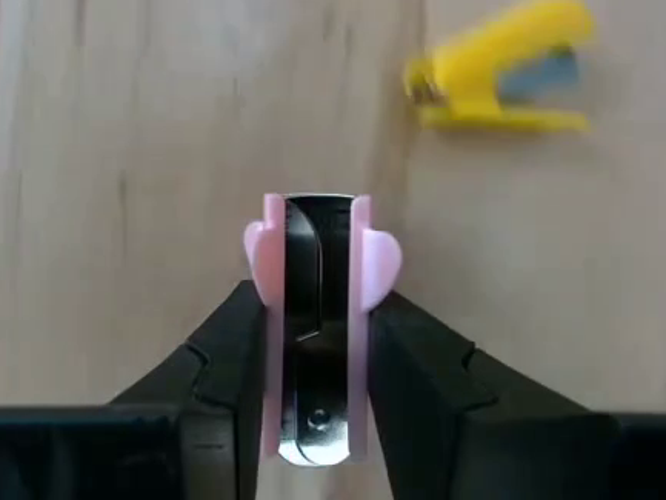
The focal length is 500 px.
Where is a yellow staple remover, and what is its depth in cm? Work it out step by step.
Pixel: (503, 73)
Edges: (409, 63), (574, 63)
Apparent span = 574 - 409 = 165 px
True span: about 3.6 cm
Depth = focal length * true span / apparent span = 500 * 3.6 / 165 = 10.9 cm
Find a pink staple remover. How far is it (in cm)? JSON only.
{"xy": [320, 280], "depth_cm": 9.6}
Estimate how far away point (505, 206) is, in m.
0.127
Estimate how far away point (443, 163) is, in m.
0.125
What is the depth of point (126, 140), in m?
0.114
